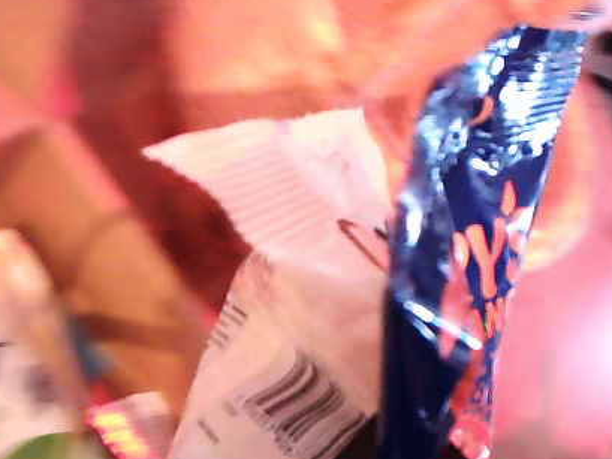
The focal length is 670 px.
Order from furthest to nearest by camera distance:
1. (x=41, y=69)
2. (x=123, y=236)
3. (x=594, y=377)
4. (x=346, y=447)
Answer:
1. (x=594, y=377)
2. (x=41, y=69)
3. (x=123, y=236)
4. (x=346, y=447)

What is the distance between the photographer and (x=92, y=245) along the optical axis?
263mm

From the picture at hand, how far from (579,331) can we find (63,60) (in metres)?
0.407

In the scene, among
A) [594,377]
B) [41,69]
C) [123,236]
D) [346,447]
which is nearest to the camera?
[346,447]

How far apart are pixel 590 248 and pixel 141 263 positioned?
1.429 feet

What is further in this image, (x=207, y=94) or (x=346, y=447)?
(x=207, y=94)

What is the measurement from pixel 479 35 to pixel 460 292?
0.307 meters

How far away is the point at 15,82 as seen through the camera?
12.08 inches

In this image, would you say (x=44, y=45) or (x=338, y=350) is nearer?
(x=338, y=350)

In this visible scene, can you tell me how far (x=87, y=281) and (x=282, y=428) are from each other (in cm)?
17.3

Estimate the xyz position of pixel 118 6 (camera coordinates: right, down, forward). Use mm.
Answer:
(-89, -107, 351)

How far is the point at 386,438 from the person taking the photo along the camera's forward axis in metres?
0.096

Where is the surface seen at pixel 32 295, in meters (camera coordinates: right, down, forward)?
(-0.102, 0.025, 0.265)

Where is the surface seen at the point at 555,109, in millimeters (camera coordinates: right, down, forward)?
(40, -19, 107)

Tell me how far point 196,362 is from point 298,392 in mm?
145

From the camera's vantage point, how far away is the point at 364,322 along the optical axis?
12.9cm

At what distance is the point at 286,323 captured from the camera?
133mm

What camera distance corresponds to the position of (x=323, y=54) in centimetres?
24.9

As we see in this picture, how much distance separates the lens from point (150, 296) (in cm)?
26.0

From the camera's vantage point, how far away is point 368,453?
10.6cm

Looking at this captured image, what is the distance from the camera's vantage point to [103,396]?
277 millimetres
